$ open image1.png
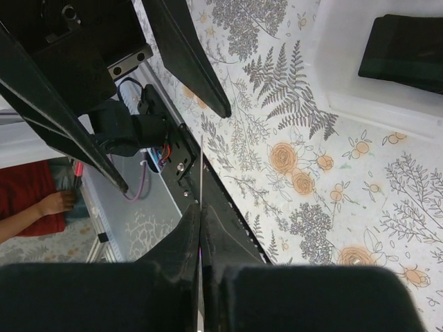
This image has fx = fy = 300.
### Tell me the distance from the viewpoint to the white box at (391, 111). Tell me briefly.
It's 9.9 inches away.

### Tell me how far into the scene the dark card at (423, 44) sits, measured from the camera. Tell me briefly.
Close to 10.4 inches.

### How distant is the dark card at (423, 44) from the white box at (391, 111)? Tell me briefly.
It's about 2.6 inches.

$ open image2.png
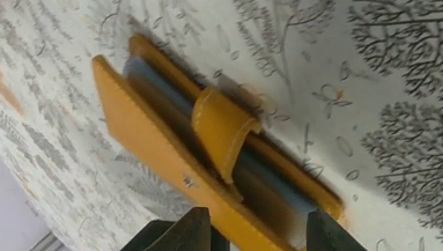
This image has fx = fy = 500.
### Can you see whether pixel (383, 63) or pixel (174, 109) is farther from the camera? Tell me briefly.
Probably pixel (174, 109).

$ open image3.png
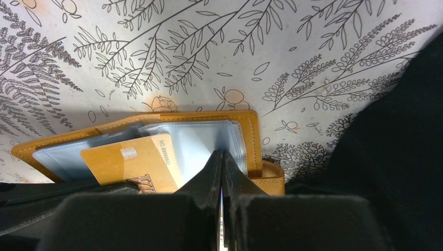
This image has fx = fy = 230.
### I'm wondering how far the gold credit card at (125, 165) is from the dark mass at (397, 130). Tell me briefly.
Close to 6.1 inches.

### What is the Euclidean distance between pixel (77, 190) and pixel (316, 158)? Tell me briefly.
6.3 inches or so.

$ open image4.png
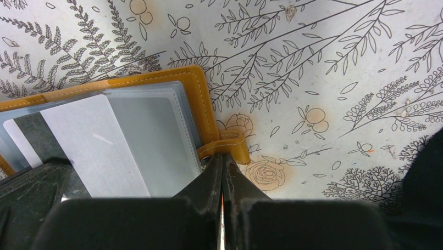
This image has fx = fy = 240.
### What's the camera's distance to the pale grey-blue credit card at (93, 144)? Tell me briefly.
Its depth is about 5.7 inches.

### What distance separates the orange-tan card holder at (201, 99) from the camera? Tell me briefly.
It's roughly 5.1 inches from the lens.

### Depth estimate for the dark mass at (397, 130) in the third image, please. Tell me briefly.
4.1 inches from the camera.

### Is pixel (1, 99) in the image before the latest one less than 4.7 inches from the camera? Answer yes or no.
No.

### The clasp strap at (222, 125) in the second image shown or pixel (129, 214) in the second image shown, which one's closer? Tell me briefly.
It's the clasp strap at (222, 125) in the second image shown.

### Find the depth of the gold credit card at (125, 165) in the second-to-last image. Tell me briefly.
Looks like 5.9 inches.

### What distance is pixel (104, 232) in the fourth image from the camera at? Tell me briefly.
I'd estimate 1.2 inches.

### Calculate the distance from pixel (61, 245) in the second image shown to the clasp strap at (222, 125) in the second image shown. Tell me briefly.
About 36.0 inches apart.

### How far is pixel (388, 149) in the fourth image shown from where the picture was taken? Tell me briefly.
The camera is 5.3 inches from pixel (388, 149) in the fourth image shown.

